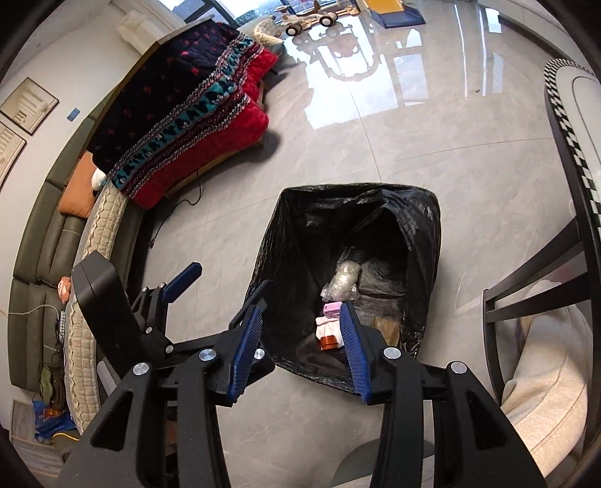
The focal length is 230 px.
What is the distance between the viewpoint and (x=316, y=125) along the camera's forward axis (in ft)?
2.792

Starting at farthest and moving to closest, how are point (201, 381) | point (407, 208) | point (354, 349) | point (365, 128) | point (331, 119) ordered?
point (331, 119)
point (365, 128)
point (407, 208)
point (354, 349)
point (201, 381)

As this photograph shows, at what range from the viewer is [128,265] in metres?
1.042

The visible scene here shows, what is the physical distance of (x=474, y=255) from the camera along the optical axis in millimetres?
446

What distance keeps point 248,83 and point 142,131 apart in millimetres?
561

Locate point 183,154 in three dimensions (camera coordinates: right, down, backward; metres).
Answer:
(-0.521, -0.442, -0.871)

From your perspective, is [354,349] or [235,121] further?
[235,121]

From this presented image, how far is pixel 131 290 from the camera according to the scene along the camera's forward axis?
1140mm

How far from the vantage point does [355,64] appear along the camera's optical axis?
928 millimetres

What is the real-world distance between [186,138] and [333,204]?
744 millimetres

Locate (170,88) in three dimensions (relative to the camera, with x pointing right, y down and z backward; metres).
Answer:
(-0.463, -0.587, -0.567)

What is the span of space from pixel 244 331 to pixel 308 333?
18.30 inches

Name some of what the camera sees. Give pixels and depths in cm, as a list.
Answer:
- bin (285, 244): 49.4 cm

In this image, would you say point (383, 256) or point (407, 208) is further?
point (383, 256)

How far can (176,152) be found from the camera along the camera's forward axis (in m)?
0.856

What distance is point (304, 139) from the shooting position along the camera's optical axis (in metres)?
0.849

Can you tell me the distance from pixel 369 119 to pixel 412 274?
2.304ft

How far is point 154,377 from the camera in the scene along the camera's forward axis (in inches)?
2.48
